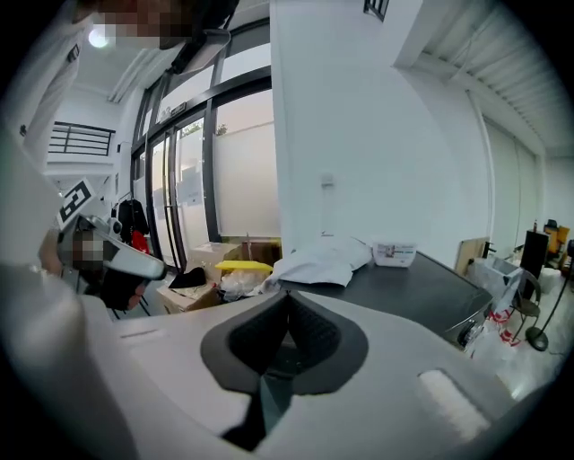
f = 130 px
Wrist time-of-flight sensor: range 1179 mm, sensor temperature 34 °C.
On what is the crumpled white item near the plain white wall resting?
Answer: It is resting on a dark tabletop.
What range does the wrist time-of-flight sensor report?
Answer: 1179 mm
The surface at <334, 220> is how far from the spot at <318, 261> (cm)?
Answer: 67
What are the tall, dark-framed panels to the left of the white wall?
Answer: They are glass doors and windows.
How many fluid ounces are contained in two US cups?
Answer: Two US cups contain 16 US fluid ounces.
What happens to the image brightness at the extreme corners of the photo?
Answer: The corners fade to black.
In this photo, does the surface at <247, 210> lie less than 80 cm from the point the shot was taken from?
Answer: no
